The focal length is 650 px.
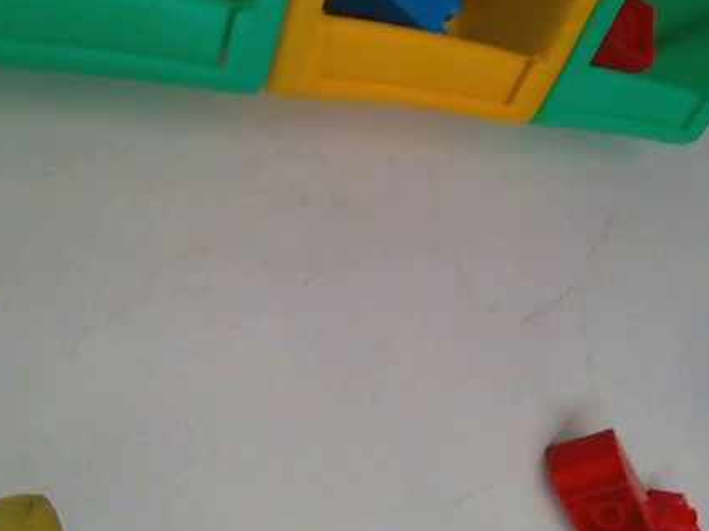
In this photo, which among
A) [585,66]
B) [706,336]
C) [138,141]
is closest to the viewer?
[138,141]

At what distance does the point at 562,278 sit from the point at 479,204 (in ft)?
0.196

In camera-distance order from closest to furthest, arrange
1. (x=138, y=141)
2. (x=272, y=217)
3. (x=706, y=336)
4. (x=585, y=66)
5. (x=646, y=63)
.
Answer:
(x=138, y=141) < (x=272, y=217) < (x=585, y=66) < (x=646, y=63) < (x=706, y=336)

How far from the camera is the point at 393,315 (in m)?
0.265

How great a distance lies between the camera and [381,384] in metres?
0.258

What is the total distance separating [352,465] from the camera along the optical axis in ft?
0.806

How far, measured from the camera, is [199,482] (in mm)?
218

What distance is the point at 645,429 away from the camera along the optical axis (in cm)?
33.1

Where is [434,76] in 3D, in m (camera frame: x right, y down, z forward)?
(0.030, -0.070, 0.242)

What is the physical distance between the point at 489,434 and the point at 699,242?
7.71 inches

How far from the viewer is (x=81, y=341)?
0.206 m

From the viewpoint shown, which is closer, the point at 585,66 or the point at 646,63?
the point at 585,66

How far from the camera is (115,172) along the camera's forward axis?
219mm

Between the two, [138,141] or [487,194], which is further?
[487,194]

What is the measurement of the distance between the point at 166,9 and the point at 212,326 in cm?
10.2

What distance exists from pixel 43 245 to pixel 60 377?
0.136 feet

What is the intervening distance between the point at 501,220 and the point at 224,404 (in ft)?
0.500

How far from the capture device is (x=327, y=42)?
21.4 centimetres

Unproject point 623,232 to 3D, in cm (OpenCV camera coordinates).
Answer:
(14.4, -1.8, 34.4)

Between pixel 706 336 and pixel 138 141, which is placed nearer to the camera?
pixel 138 141

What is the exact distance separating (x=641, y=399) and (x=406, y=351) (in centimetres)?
14.9

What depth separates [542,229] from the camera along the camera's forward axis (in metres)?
0.314

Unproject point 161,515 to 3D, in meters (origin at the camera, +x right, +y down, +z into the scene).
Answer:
(-0.062, 0.081, 0.210)
